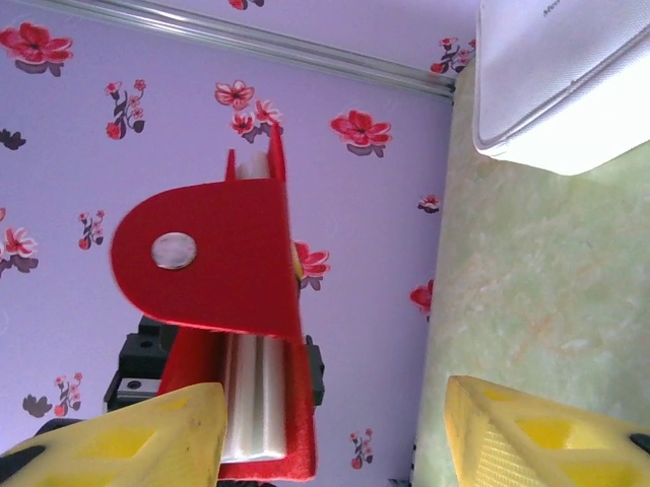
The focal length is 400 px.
For the metal snap to reach the white case at pixel (569, 81), which depth direction relative to the camera is needed: farther or closer? farther
In image coordinates, must the white case at pixel (569, 81) move up or down to reach the metal snap? down
To get the white case at pixel (569, 81) over to the metal snap, would it have to go right or left in the image? left
